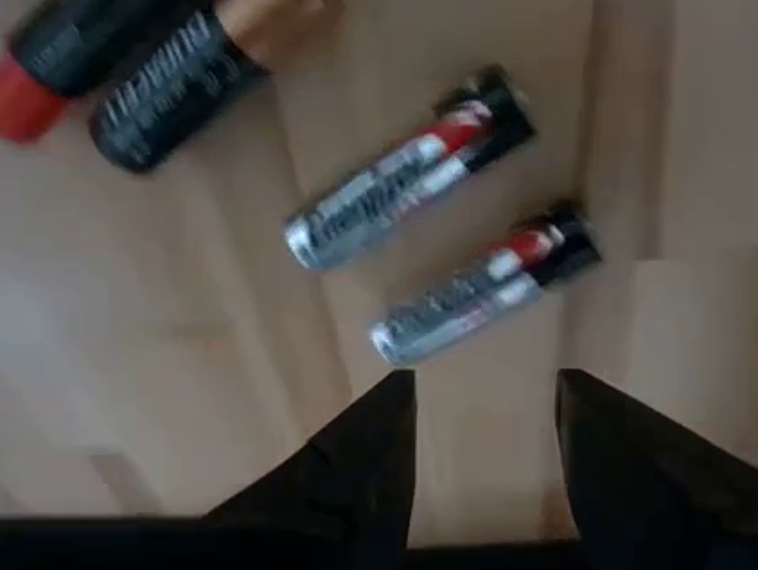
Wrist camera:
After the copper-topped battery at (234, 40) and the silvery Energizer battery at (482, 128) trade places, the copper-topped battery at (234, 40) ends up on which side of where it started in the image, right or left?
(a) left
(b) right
b

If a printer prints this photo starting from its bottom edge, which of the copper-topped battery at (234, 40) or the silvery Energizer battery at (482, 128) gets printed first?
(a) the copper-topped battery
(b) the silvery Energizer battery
b

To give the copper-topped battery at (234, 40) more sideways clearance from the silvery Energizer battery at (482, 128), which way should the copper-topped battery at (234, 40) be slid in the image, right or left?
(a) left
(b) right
a

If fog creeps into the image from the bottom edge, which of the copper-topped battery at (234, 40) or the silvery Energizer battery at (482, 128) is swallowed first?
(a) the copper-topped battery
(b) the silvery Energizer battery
b

